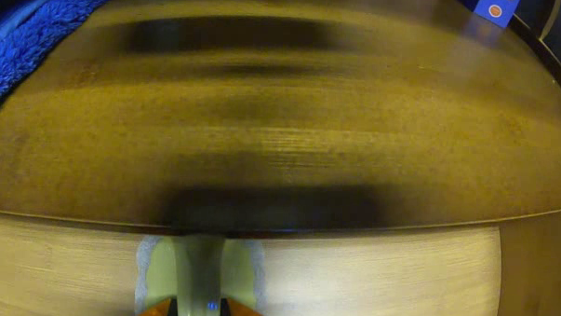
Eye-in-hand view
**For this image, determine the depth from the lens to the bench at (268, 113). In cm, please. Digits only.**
9.1

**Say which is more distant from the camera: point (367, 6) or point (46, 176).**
point (367, 6)

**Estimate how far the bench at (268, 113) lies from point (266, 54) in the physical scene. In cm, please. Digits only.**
3.0

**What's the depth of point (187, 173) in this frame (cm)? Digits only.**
7.8

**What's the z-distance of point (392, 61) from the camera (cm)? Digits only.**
11.5

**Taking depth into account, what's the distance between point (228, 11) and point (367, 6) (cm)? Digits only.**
7.4

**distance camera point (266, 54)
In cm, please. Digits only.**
10.4

